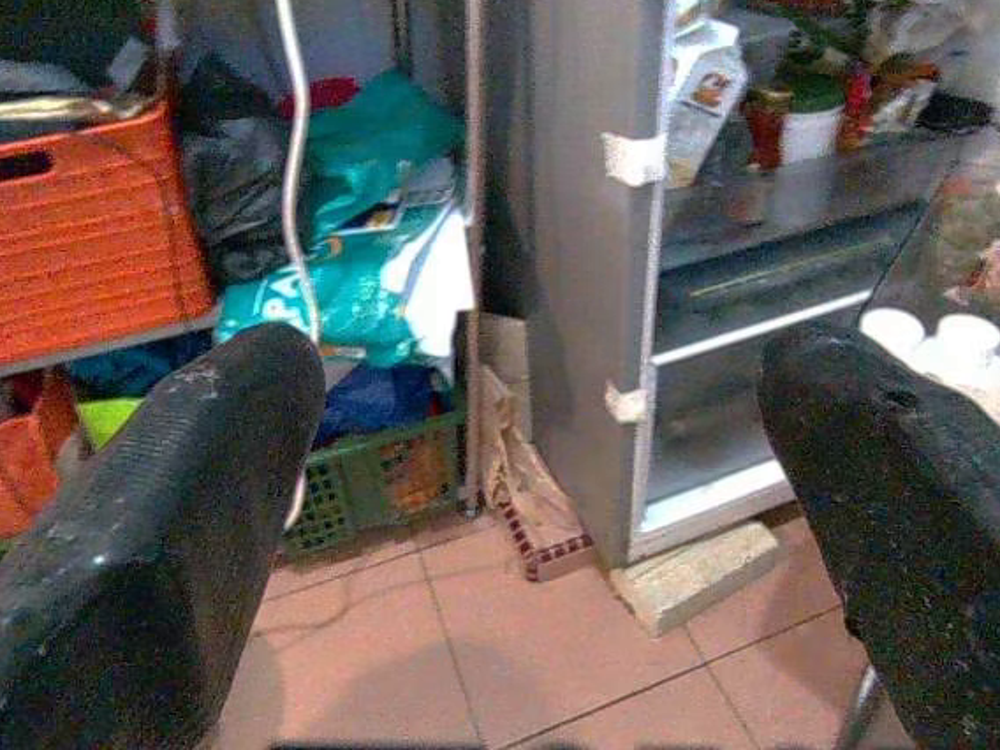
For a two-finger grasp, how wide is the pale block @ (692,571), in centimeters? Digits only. 7.7
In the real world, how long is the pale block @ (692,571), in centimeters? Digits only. 21.4
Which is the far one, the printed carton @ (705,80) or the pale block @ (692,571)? pale block
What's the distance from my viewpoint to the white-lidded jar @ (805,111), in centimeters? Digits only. 76.7
